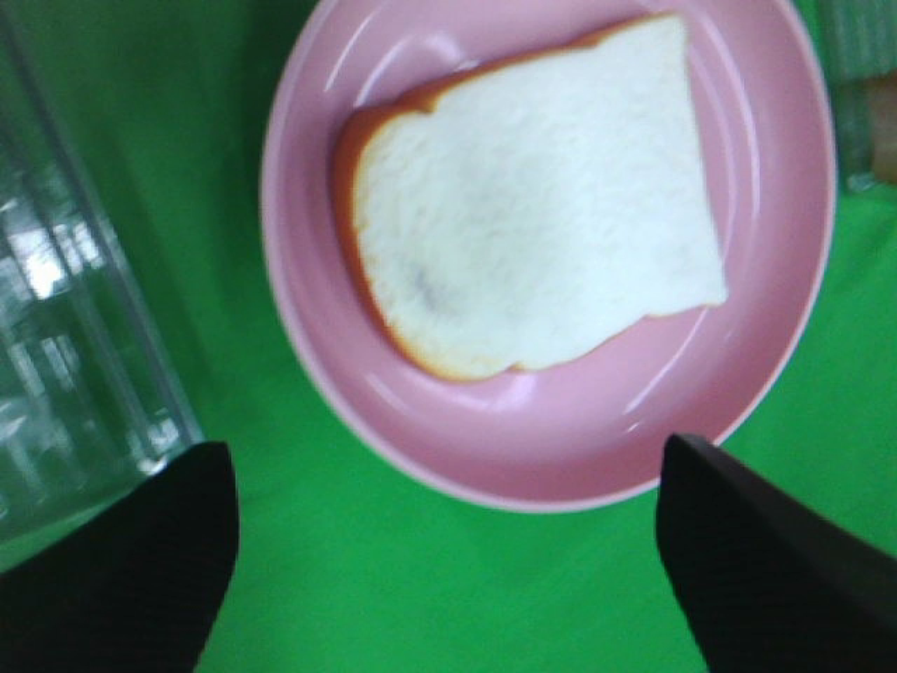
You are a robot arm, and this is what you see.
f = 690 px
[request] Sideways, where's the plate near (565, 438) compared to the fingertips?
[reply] Right 1.8 in.
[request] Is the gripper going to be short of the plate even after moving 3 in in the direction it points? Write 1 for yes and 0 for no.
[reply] 1
